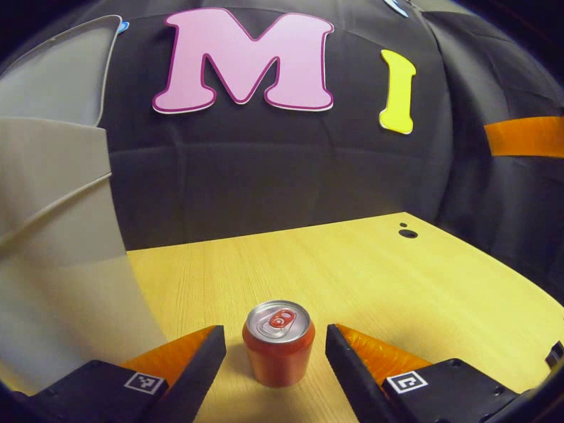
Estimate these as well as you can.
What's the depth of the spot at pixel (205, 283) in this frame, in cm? Around 37.7 centimeters
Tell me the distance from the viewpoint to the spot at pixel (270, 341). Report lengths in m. Around 0.147 meters
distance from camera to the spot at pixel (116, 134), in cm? Around 32.9 centimeters
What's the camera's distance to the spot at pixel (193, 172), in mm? Around 431 millimeters
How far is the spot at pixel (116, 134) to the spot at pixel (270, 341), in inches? Around 18.1 inches
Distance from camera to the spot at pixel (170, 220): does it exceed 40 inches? No
